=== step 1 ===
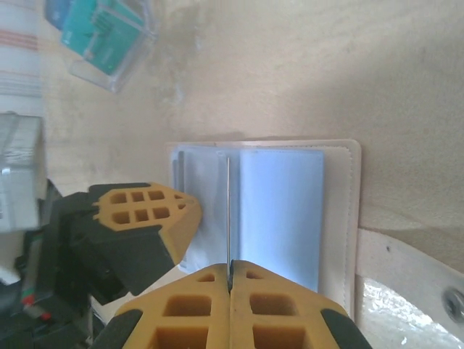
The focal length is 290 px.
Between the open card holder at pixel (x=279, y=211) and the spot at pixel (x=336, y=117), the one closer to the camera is the spot at pixel (x=336, y=117).
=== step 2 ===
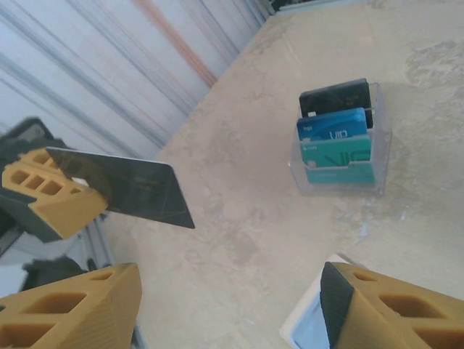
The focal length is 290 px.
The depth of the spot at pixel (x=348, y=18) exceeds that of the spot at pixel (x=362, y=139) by 23.1 centimetres.
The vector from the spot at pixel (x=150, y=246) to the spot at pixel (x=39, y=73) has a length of 43.4 centimetres.
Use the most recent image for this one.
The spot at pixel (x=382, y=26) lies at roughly 47.5 centimetres from the camera.
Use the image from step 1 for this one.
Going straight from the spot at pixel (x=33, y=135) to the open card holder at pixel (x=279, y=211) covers 12.6 centimetres.
